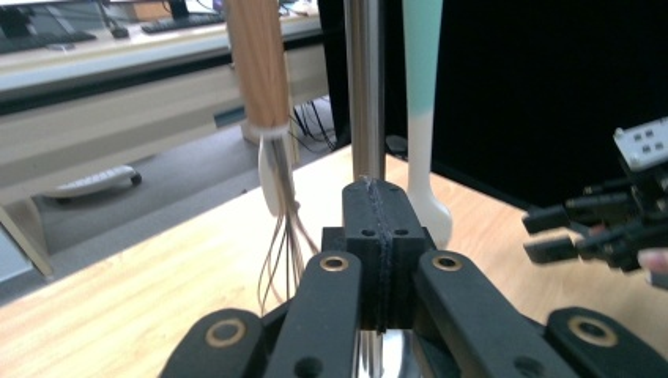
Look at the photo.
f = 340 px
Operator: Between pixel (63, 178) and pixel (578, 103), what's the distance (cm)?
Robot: Around 167.4 cm, point to point.
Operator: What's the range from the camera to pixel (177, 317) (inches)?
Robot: Close to 15.7 in.
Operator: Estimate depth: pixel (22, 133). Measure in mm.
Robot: Its depth is about 1104 mm.
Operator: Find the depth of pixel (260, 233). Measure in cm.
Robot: 51.3 cm or so.
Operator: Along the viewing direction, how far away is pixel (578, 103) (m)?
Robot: 0.899 m.
